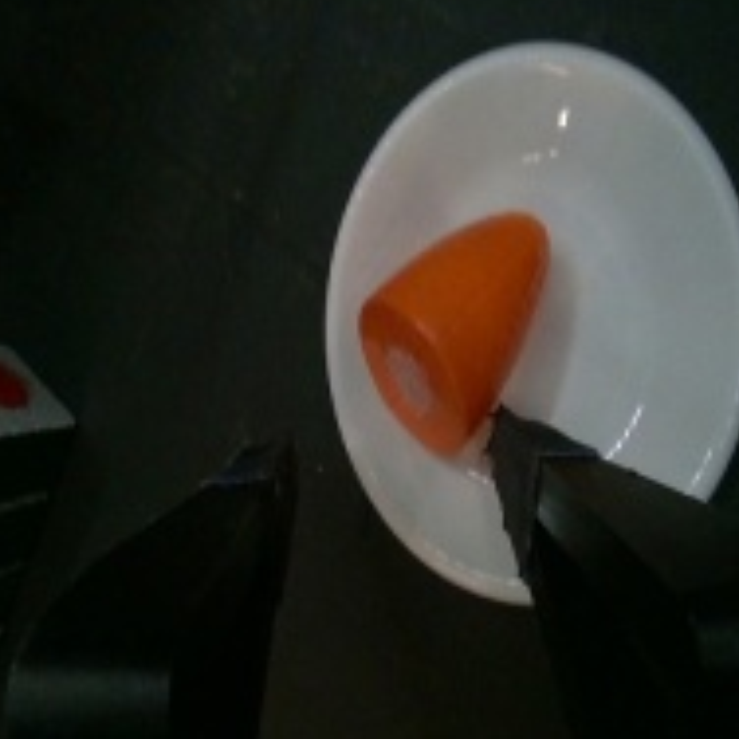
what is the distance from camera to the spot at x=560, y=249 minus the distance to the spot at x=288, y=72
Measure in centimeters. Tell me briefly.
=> Around -2.9 cm, I think.
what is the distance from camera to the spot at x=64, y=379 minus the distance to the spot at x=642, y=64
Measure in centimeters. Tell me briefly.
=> Around 6.3 cm, I think.
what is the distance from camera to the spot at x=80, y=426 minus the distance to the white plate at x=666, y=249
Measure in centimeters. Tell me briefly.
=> Around 6.7 cm, I think.
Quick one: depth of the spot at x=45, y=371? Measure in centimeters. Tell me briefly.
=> 20.9 cm or so.
